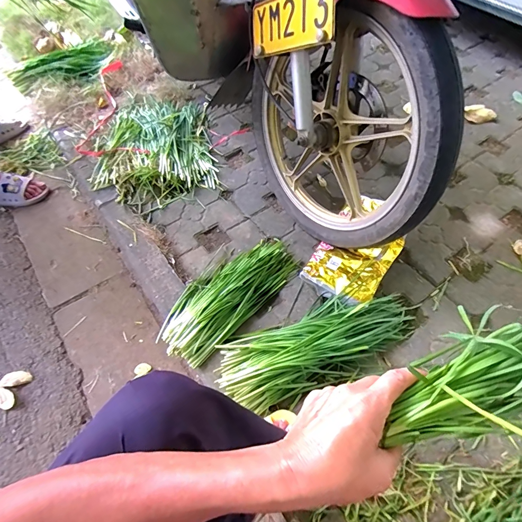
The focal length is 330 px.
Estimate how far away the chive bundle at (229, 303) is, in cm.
85.8
